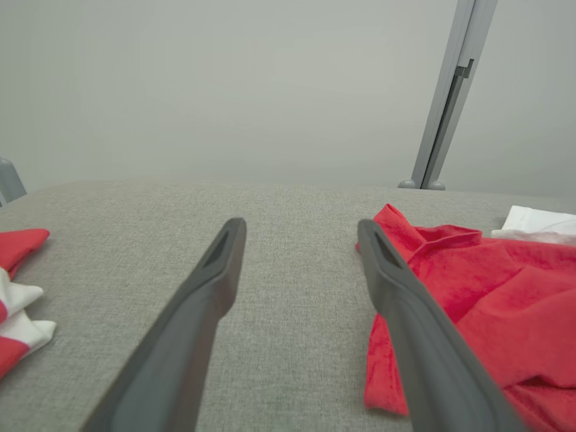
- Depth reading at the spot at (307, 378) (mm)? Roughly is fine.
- About 165 mm
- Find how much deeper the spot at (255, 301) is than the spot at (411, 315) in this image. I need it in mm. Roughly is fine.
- About 143 mm
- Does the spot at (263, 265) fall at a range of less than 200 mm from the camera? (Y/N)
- N
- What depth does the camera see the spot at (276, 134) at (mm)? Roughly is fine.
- About 633 mm
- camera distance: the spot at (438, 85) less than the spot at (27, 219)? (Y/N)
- N
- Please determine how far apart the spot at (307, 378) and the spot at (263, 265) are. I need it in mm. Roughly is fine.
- About 96 mm
